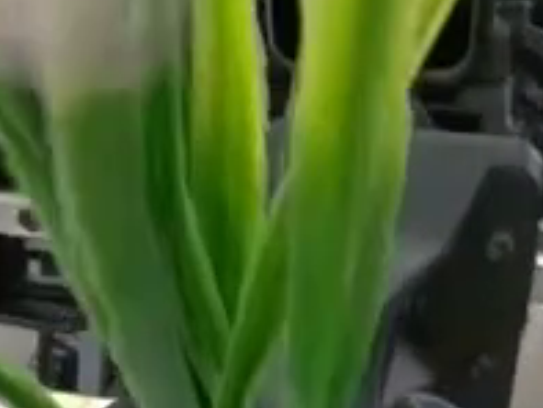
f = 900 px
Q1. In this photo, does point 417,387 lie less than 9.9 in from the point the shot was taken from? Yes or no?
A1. yes

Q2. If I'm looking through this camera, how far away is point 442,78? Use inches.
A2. I'd say 7.4 in.

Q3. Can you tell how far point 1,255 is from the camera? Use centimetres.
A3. Somewhere near 20.7 cm.

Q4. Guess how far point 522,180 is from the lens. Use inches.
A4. Depth: 6.2 in.

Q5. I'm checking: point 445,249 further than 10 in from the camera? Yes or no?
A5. no

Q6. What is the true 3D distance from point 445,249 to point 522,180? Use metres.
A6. 0.018 m

